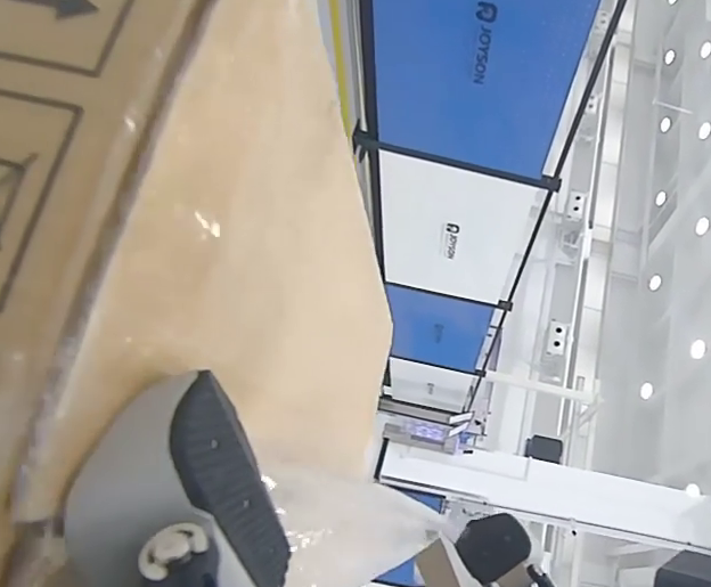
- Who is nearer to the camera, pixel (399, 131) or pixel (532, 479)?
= pixel (399, 131)
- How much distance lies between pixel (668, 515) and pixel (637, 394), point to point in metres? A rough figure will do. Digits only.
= 2.3
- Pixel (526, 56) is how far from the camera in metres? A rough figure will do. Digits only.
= 2.5
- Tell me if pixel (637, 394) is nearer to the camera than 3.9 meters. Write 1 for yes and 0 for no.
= 0
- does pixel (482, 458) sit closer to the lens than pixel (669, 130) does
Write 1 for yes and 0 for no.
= 1
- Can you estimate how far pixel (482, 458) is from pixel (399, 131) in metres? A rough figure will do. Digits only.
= 4.9
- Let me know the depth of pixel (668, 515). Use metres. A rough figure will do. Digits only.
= 5.7
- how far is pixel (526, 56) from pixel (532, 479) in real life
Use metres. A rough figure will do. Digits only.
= 5.4
